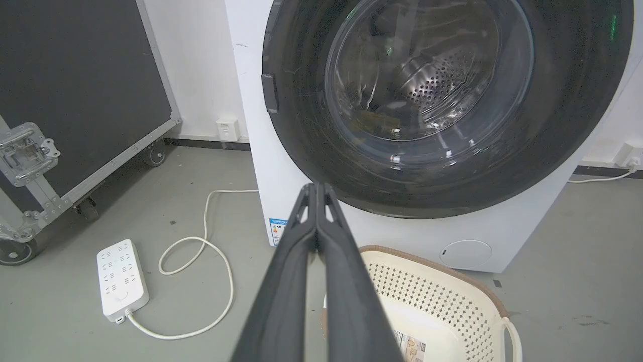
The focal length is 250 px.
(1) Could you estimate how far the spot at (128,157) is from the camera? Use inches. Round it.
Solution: 35 in.
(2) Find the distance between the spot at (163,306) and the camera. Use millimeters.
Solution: 595 mm.
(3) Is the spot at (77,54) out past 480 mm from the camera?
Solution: Yes.
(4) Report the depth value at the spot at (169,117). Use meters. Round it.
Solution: 1.11 m.
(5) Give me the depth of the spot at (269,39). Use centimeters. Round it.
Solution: 36 cm.
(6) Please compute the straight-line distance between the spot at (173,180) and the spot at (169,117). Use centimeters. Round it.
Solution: 30 cm.
